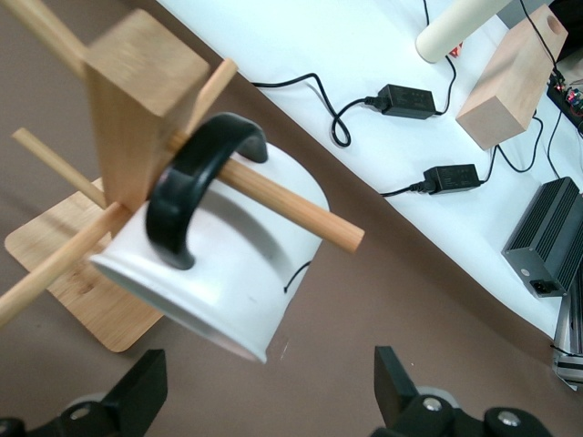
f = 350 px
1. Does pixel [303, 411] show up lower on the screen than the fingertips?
yes
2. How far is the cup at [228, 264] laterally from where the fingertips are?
left 1.6 centimeters
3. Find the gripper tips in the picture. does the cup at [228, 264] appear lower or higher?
higher
